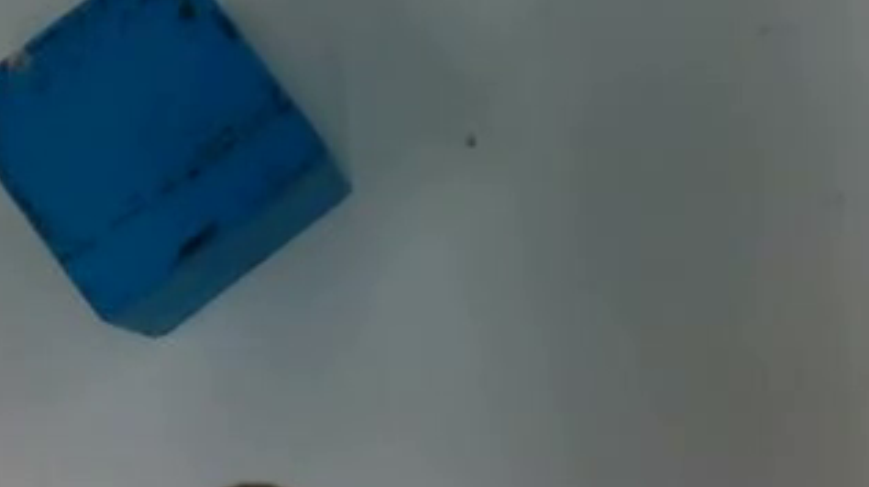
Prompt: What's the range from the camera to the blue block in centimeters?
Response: 29.0 cm.

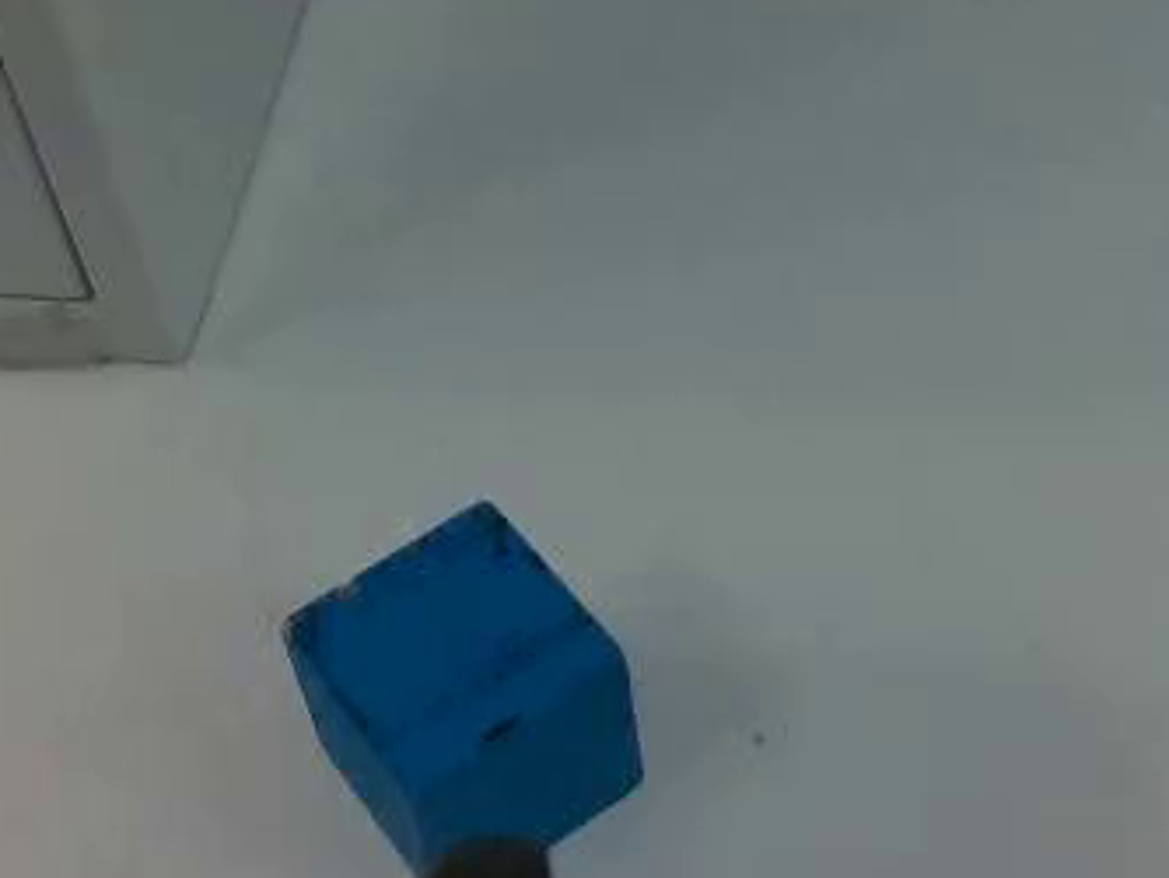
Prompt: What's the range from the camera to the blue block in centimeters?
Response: 40.1 cm.

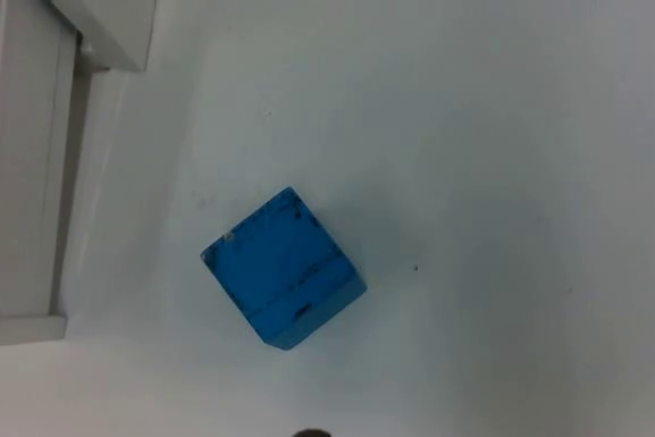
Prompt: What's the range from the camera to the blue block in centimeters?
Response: 28.9 cm.

